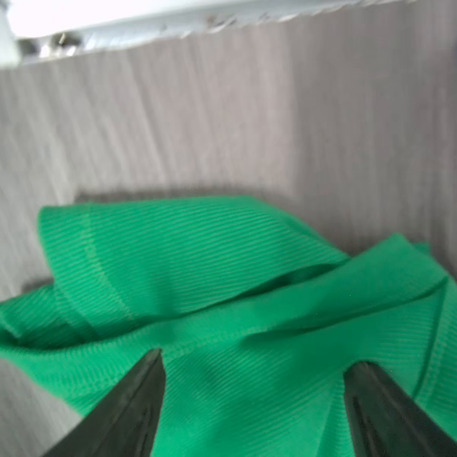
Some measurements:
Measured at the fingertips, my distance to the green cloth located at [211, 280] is 3 cm.
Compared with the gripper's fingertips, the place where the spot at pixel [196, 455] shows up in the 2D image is lower.
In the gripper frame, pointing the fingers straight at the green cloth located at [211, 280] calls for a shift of 1 cm left and 2 cm up.
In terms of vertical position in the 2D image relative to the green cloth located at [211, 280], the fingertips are further down.
